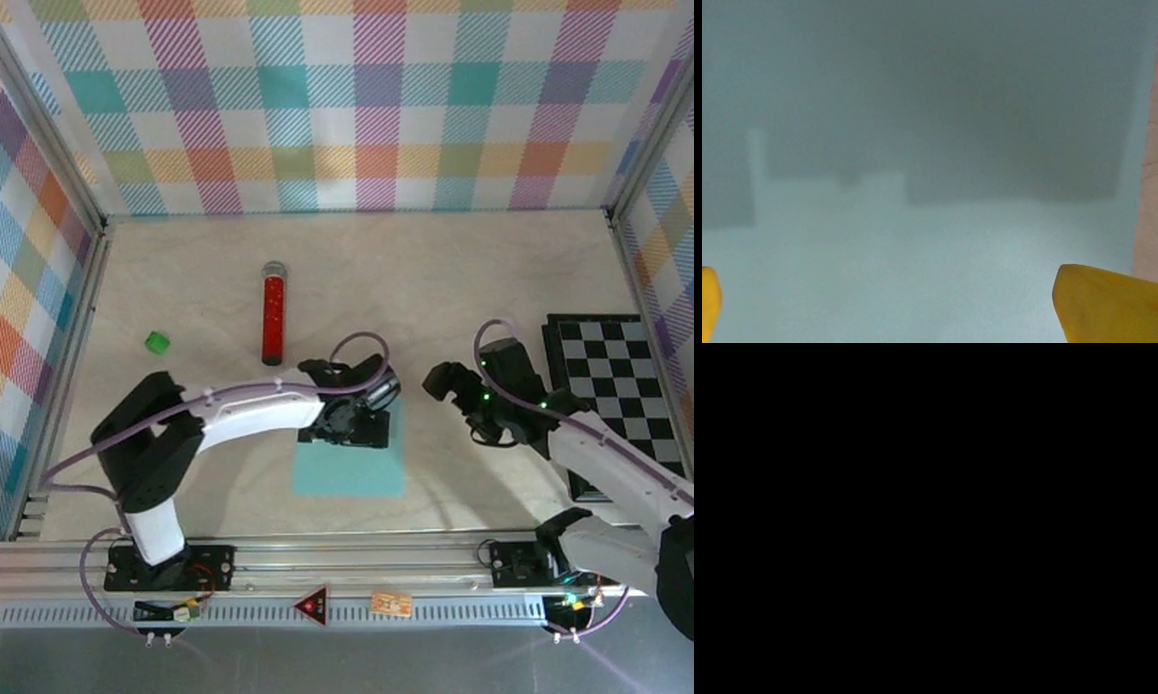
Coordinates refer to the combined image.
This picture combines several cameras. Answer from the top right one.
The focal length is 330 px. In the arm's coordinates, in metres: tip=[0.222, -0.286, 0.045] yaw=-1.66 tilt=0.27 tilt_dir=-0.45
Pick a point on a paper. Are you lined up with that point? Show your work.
Paper: pixel (888, 80)
Where the gripper would land: (877, 238)
Error right in the picture ≈ 0.004 m
Error up in the picture ≈ 0.057 m
Picture right, in the arm's axes = (cos(yaw), sin(yaw)) = (cos(-1.66), sin(-1.66)) = (-0.089, -0.996)
Picture up, in the arm's axes = (-sin(yaw), cos(yaw)) = (0.996, -0.089)
Move = error right * picture right + error up * picture up = 0.004 * (-0.089, -0.996) + 0.057 * (0.996, -0.089) = (0.056, -0.009) m
Target = tip + move = (0.222, -0.286) + (0.056, -0.009) = (0.278, -0.295) m
Length of the move = sqrt(0.056^2 + (-0.009)^2) = 0.057 m
Lined up (within 0.02 m)? 0.057 >= 0.02, so no
